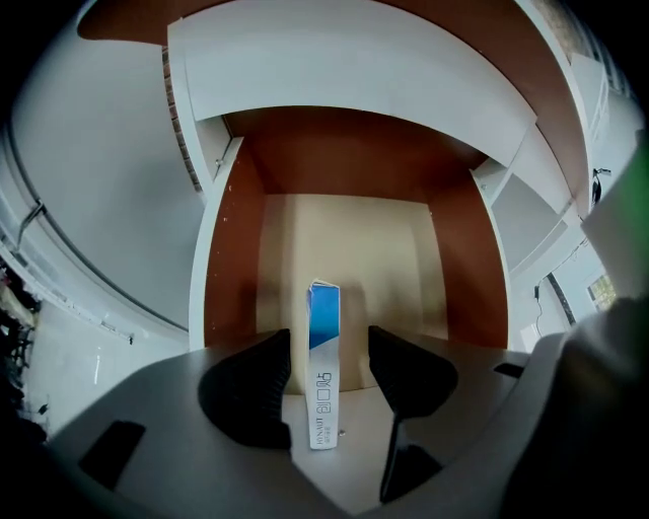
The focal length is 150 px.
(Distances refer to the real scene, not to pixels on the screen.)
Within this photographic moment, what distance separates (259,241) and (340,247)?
105 millimetres

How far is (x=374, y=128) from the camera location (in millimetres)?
109

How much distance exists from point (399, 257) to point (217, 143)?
24.4cm

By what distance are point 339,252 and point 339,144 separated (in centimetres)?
12.6

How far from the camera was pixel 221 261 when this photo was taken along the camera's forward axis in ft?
0.336

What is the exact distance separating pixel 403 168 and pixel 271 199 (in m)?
0.182

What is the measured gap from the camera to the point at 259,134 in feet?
0.372

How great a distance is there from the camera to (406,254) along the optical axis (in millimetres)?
209

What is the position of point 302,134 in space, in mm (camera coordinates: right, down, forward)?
(-22, -115, 119)

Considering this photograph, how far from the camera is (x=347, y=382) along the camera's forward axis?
0.158m

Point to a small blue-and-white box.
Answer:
(322, 355)

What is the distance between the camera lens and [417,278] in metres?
0.202

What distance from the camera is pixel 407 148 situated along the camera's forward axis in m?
0.129

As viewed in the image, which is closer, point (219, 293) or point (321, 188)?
point (219, 293)

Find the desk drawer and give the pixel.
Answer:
[345,243]

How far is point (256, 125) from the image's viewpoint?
0.103 metres

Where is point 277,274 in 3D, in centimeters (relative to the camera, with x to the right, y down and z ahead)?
(-6.0, 2.1, 18.3)

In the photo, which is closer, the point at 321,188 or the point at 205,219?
the point at 205,219

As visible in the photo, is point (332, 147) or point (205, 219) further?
point (332, 147)
